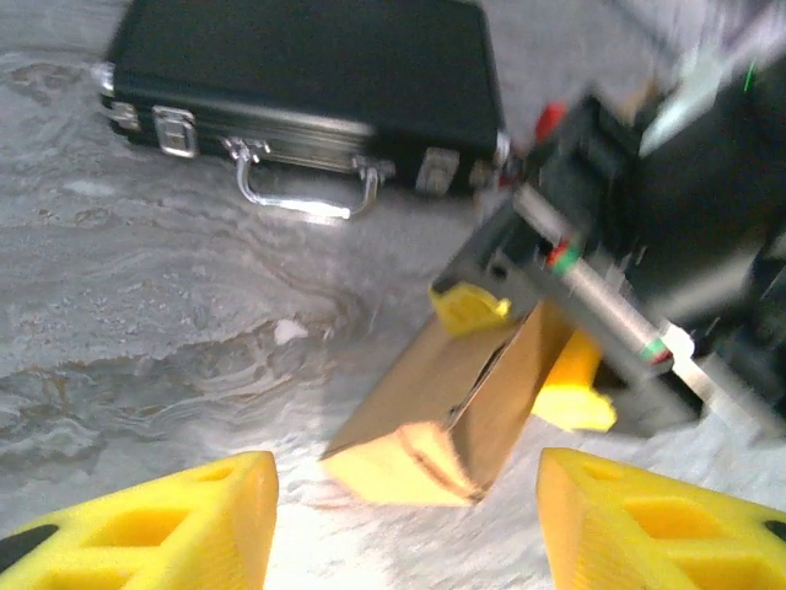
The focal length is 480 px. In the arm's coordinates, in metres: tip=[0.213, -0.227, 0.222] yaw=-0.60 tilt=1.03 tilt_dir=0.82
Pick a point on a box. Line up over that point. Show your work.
Box: pixel (455, 406)
Where the gripper would land: (314, 554)
Gap right in the picture ≈ 0.025 m
Gap up in the picture ≈ 0.031 m
Picture right, in the arm's axes = (cos(yaw), sin(yaw)) = (cos(-0.60), sin(-0.60)) = (0.825, -0.565)
Picture up, in the arm's axes = (-sin(yaw), cos(yaw)) = (0.565, 0.825)
Move = gap right * picture right + gap up * picture up = 0.025 * (0.825, -0.565) + 0.031 * (0.565, 0.825) = (0.038, 0.011) m
Goal = tip + move = (0.213, -0.227) + (0.038, 0.011) = (0.251, -0.216) m
Distance to move = sqrt(0.038^2 + 0.011^2) = 0.040 m
Lined up already (within 0.02 m)? 0.040 >= 0.02, so no
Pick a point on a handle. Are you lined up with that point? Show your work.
Handle: pixel (306, 207)
Where the gripper would land: (314, 554)
Gap right in the picture ≈ -0.031 m
Gap up in the picture ≈ 0.235 m
Picture right, in the arm's axes = (cos(yaw), sin(yaw)) = (cos(-0.60), sin(-0.60)) = (0.825, -0.565)
Picture up, in the arm's axes = (-sin(yaw), cos(yaw)) = (0.565, 0.825)
Move = gap right * picture right + gap up * picture up = -0.031 * (0.825, -0.565) + 0.235 * (0.565, 0.825) = (0.107, 0.211) m
Goal = tip + move = (0.213, -0.227) + (0.107, 0.211) = (0.320, -0.016) m
Distance to move = sqrt(0.107^2 + 0.211^2) = 0.237 m
Lined up (within 0.02 m)? 0.237 >= 0.02, so no
